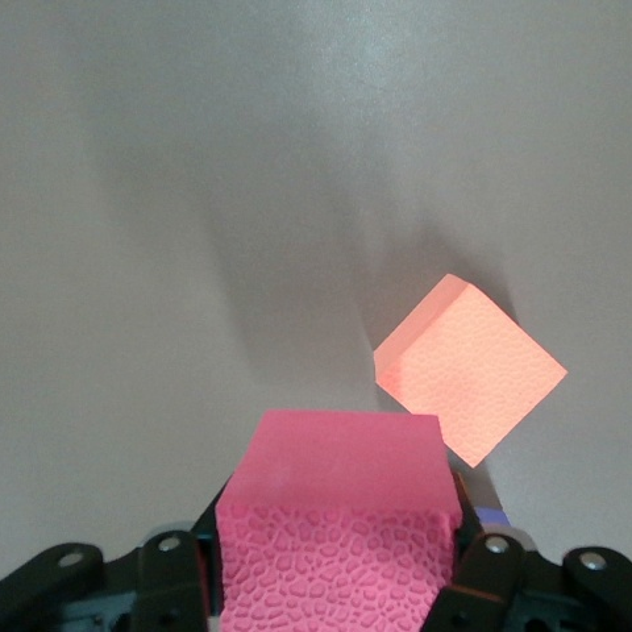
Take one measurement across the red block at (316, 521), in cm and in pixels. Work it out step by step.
Real size ≈ 5.8 cm
Opposite edges: (217, 521), (460, 521)
Size in the image = 460 - 217 = 243 px
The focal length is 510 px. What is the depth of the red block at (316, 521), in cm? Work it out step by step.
Distance = focal length · real size / size in the image = 510 · 5.8 / 243 = 12.2 cm
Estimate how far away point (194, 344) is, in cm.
28.0
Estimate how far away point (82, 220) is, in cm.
27.0
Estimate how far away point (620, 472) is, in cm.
29.4
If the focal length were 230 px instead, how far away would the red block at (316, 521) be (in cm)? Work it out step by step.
Distance = focal length · real size / size in the image = 230 · 5.8 / 243 = 5.5 cm
